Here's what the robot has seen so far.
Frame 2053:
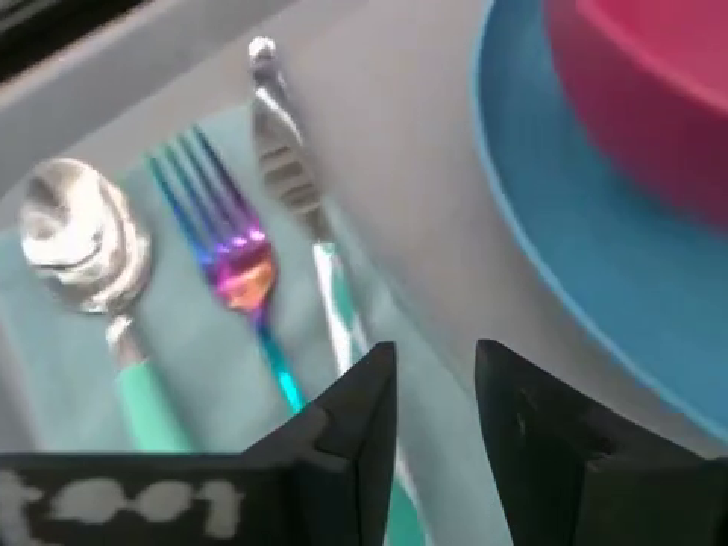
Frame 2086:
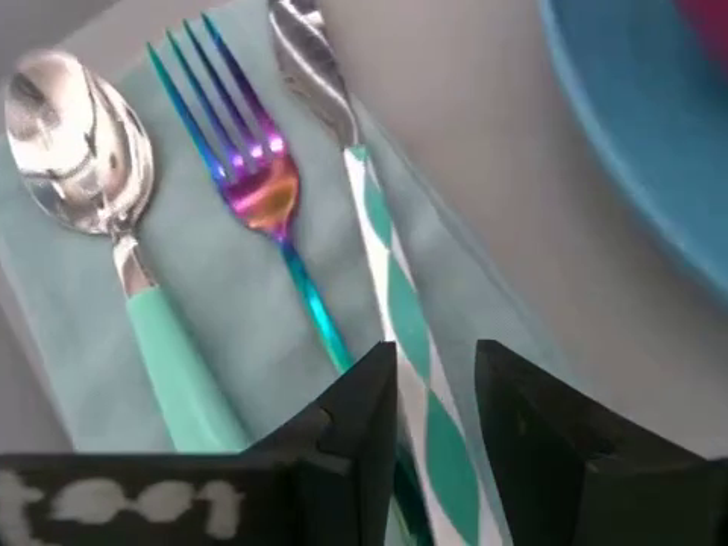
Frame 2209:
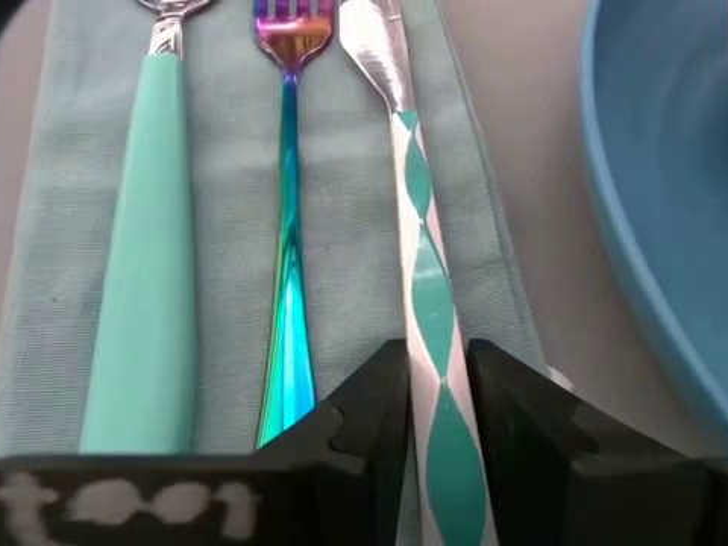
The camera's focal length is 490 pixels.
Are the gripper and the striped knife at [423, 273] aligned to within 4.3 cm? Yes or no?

Yes.

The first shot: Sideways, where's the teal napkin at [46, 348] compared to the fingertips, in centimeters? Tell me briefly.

Approximately 13.0 cm to the left.

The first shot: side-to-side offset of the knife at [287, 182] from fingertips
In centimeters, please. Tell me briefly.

Something like 4.9 cm to the left.

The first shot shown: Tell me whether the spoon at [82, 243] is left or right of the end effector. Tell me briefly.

Left, judging by the image.

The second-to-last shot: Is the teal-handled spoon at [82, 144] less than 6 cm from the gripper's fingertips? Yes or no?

No.

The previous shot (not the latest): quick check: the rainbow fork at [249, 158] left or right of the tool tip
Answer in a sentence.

I'd say left.

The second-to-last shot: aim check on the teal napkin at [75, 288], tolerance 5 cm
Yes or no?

No.

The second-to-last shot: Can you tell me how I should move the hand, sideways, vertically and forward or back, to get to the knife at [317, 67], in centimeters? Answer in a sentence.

3.4 cm to the left, 6.5 cm up and 6.5 cm forward to get there.

